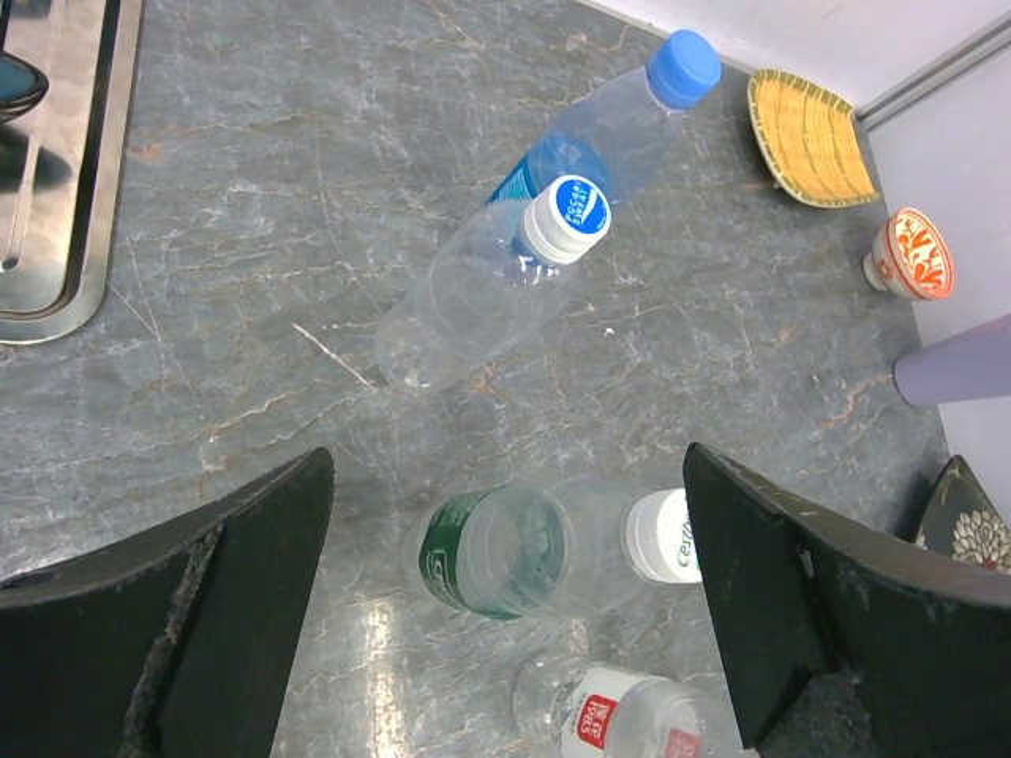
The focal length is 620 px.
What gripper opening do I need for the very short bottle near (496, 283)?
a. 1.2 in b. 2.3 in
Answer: b
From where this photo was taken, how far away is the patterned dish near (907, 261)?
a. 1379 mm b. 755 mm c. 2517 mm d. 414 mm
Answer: b
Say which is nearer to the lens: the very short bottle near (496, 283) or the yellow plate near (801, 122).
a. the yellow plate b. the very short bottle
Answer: b
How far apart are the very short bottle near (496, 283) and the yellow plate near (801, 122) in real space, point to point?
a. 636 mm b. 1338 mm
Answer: a
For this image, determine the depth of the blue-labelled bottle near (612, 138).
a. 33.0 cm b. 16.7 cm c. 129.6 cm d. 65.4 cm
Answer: a
